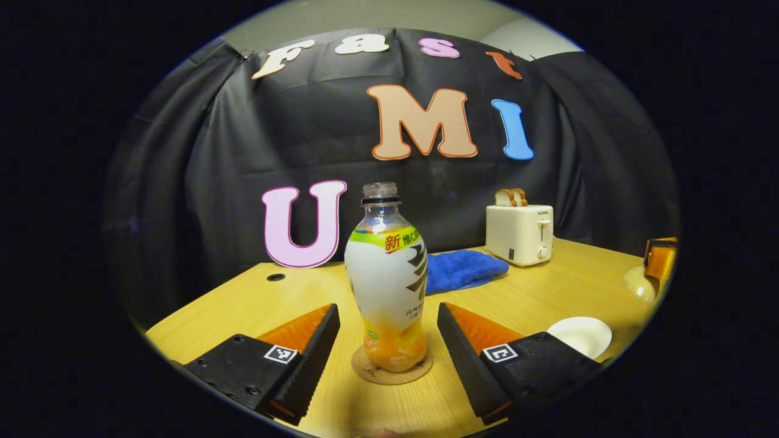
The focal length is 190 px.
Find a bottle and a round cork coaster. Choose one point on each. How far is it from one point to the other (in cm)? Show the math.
Bottle: pixel (385, 256), depth ≈ 10.9 cm
Round cork coaster: pixel (363, 364), depth ≈ 15.8 cm
Difference in the image plane ≈ 15.3 cm
Depth difference = 15.8 - 10.9 = 4.9 cm
Distance = sqrt(difference in the image plane^2 + depth difference^2) = sqrt(15.3^2 + 4.9^2) = 16.1 cm
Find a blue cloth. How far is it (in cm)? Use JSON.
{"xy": [461, 269], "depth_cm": 37.2}
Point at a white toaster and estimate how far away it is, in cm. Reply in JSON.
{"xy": [520, 225], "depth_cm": 37.8}
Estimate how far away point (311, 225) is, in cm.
57.6
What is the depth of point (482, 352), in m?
0.067
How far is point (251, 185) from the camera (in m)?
0.521
